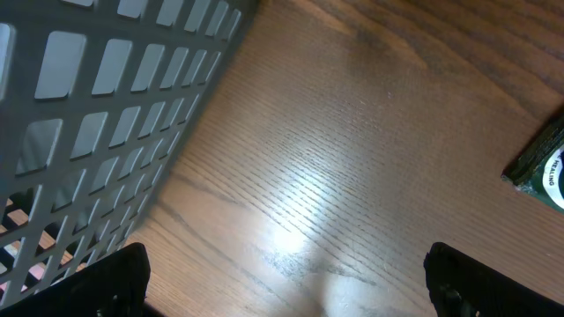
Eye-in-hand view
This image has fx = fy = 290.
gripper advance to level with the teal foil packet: 92mm
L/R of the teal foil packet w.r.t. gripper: right
